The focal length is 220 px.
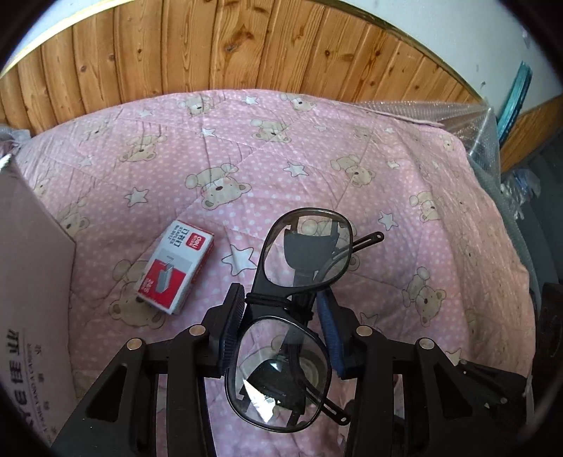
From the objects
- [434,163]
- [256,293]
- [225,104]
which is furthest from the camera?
[434,163]

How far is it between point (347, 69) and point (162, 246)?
1.516ft

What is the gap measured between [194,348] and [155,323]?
0.093 m

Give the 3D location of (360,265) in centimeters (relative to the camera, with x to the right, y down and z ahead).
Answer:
(7.8, 3.1, 19.6)

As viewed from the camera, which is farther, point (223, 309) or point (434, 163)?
point (434, 163)

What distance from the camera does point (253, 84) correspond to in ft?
1.133

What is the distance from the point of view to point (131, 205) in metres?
0.180

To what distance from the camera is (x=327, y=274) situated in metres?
0.121

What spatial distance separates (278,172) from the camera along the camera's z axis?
23.9 centimetres

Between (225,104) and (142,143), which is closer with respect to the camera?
(142,143)

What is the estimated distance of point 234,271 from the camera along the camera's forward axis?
6.67 inches

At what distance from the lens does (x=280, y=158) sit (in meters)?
0.254

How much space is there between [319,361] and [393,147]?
0.381 meters

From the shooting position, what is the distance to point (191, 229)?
164 millimetres

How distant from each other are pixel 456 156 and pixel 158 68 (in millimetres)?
751

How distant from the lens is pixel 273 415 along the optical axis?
7.8 centimetres

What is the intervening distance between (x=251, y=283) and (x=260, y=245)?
0.114 ft

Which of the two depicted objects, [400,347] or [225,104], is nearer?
[400,347]

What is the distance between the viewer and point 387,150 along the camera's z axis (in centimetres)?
33.0

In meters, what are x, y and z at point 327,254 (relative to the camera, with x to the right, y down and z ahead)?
(0.029, 0.013, 0.128)

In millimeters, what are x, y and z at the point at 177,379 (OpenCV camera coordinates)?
(-32, 46, 51)

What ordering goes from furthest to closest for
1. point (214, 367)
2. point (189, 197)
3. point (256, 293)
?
1. point (189, 197)
2. point (256, 293)
3. point (214, 367)

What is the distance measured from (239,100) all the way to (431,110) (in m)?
0.525
